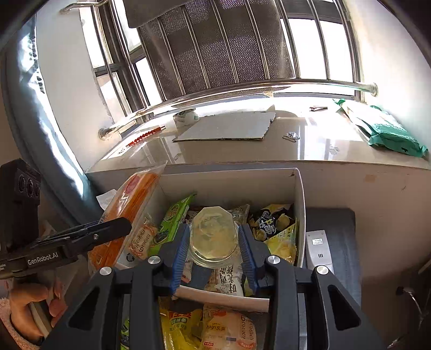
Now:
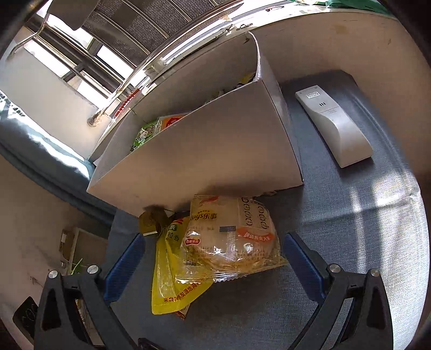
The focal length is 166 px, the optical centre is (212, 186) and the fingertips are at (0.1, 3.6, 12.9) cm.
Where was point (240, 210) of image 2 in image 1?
[239, 327]
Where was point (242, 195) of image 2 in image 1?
[241, 314]
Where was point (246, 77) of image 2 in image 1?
[274, 206]
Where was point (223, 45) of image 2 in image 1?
[273, 170]
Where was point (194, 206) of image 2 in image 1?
[207, 315]
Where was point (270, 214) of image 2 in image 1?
[255, 329]
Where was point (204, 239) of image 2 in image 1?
[216, 343]
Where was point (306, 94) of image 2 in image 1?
[312, 239]
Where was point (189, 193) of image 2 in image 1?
[201, 300]
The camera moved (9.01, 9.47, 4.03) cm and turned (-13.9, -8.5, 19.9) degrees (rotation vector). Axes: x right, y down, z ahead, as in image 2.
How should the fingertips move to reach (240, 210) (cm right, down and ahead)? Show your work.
In image 1: (239, 327)
Lens distortion: too large to triangulate
Depth by eye ≈ 14.1 cm
Right of the camera = (x − centre x) × depth ÷ focal length = (240 − 212) × 14.1 ÷ 166 = 2.4 cm
Down from the camera = (y − centre y) × depth ÷ focal length = (210 − 186) × 14.1 ÷ 166 = 2.0 cm
Offset = (right, down, depth) − fingertips = (2.4, 2.0, 14.1) − (0.1, 3.6, 12.9) = (2.3, -1.6, 1.2) cm
Would closing now pinch that exact spot? no
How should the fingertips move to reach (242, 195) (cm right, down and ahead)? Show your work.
In image 1: (241, 314)
Lens distortion: too large to triangulate
Depth by eye ≈ 17.8 cm
Right of the camera = (x − centre x) × depth ÷ focal length = (242 − 212) × 17.8 ÷ 166 = 3.2 cm
Down from the camera = (y − centre y) × depth ÷ focal length = (195 − 186) × 17.8 ÷ 166 = 1.0 cm
Offset = (right, down, depth) − fingertips = (3.2, 1.0, 17.8) − (0.1, 3.6, 12.9) = (3.1, -2.6, 4.9) cm
Would closing now pinch that exact spot? no
